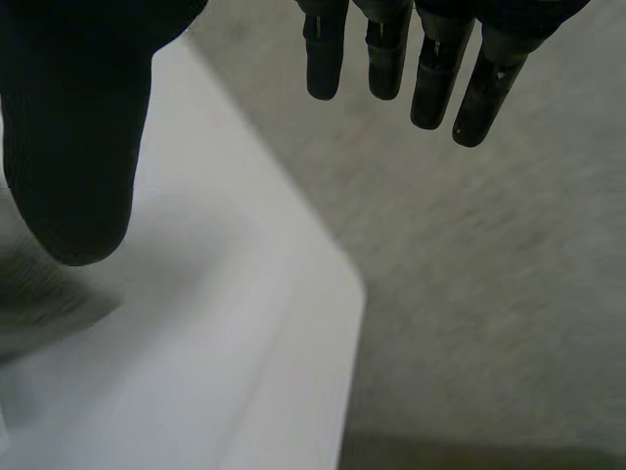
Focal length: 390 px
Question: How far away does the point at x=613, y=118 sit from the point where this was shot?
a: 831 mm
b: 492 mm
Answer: b

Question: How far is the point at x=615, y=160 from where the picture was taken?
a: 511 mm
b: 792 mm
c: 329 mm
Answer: a

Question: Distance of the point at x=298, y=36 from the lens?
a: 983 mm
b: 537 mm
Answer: b

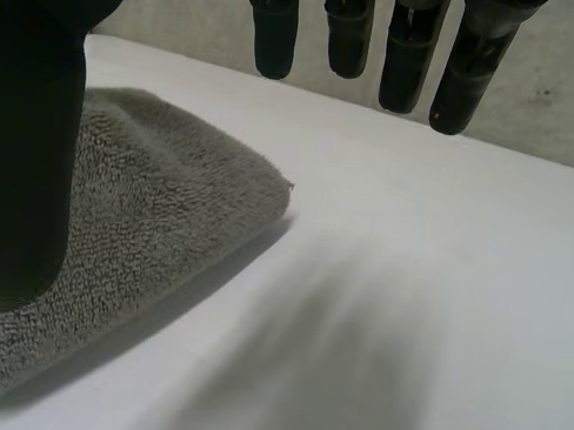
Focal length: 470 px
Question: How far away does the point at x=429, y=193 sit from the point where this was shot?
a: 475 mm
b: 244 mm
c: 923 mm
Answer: a

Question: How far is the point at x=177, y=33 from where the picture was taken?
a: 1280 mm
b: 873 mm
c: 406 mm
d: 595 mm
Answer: b

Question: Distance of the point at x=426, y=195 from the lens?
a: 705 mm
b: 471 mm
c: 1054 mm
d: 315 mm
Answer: b

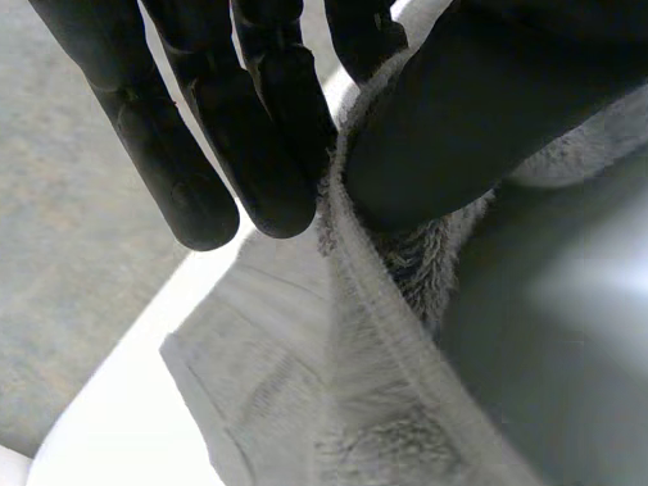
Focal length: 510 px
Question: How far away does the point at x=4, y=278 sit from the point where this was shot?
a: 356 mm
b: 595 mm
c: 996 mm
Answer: b

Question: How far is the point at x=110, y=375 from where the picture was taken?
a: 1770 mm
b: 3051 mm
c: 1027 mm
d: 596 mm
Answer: d

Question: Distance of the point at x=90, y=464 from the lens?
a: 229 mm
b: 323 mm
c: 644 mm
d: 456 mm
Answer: d

